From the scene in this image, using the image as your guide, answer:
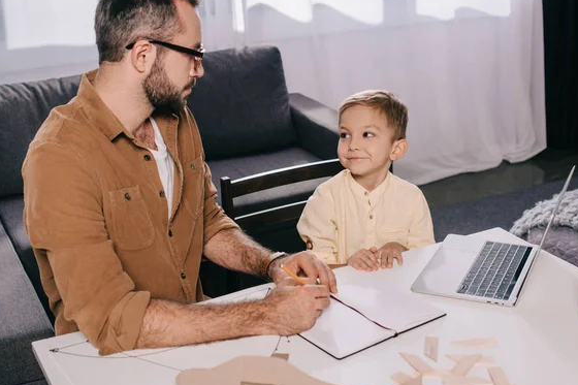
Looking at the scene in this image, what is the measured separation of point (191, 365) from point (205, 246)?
66 cm

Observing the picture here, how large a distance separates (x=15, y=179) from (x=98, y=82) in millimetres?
1499

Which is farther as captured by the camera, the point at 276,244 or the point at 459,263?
the point at 276,244

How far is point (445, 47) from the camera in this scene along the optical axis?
15.1ft

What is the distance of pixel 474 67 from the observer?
4718 mm

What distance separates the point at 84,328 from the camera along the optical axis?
1510 millimetres

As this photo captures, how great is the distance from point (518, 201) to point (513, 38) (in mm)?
1196

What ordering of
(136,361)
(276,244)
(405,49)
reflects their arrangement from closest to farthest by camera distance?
(136,361) → (276,244) → (405,49)

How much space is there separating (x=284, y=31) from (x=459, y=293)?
2.68 metres

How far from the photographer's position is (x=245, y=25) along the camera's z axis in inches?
155

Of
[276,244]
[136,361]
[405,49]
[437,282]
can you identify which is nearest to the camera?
[136,361]

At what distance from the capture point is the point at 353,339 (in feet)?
4.84

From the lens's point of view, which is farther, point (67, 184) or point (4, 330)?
point (4, 330)

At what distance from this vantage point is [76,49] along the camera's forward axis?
3634mm

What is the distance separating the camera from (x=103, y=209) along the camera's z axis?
171 cm

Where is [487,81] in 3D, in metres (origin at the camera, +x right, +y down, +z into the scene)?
(1.17, -0.66, 4.79)

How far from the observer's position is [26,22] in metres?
3.48

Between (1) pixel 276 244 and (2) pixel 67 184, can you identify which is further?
(1) pixel 276 244

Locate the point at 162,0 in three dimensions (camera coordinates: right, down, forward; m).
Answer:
(-0.28, -0.42, 1.78)

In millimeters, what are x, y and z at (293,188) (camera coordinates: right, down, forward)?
(18, -16, 3148)

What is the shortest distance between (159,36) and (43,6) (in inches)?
75.5

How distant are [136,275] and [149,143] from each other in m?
0.31

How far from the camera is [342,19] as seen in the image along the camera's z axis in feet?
14.0
